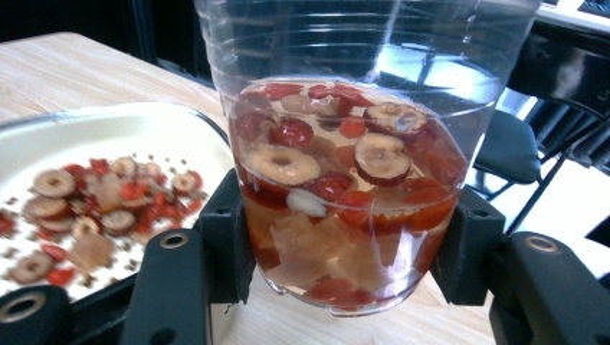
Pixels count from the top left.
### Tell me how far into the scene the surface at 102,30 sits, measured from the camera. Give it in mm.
1364 mm.

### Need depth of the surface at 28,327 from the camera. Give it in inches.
2.0 in.

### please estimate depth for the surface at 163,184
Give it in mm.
193 mm.

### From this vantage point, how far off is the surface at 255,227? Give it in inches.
3.0 in.

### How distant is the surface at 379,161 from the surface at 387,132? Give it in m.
0.006 m.

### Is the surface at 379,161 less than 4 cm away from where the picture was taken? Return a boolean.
False

